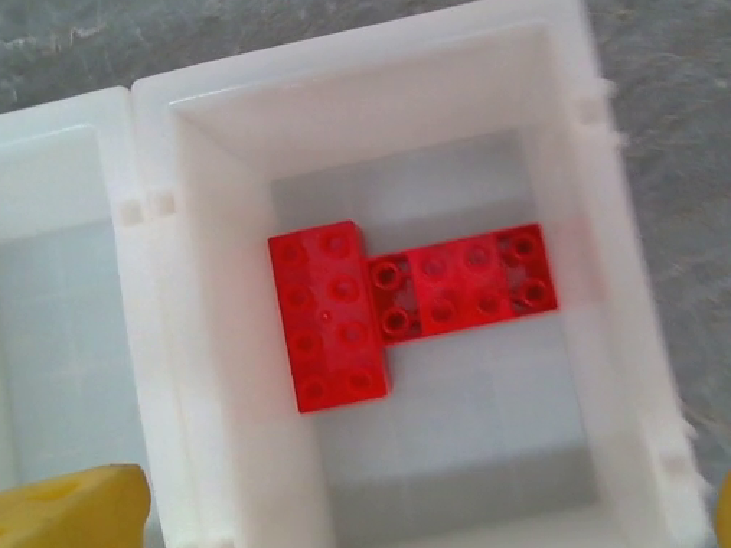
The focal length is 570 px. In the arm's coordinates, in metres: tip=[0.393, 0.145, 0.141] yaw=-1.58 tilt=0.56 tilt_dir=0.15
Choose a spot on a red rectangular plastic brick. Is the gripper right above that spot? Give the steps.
Red rectangular plastic brick: pixel (320, 264)
Going straight down, the gripper lands at: (467, 408)
Error right in the picture ≈ -0.048 m
Error up in the picture ≈ 0.052 m
Picture right, in the arm's axes = (cos(yaw), sin(yaw)) = (cos(-1.58), sin(-1.58)) = (-0.009, -1.000)
Picture up, in the arm's axes = (-sin(yaw), cos(yaw)) = (1.000, -0.009)
Move = error right × picture right + error up × picture up = -0.048 × (-0.009, -1.000) + 0.052 × (1.000, -0.009) = (0.052, 0.048) m
Target = tip + move = (0.393, 0.145) + (0.052, 0.048) = (0.445, 0.193) m
Length of the move = √(0.052² + 0.048²) = 0.071 m
Lined up (within 0.02 m)? 0.071 ≥ 0.02, so no
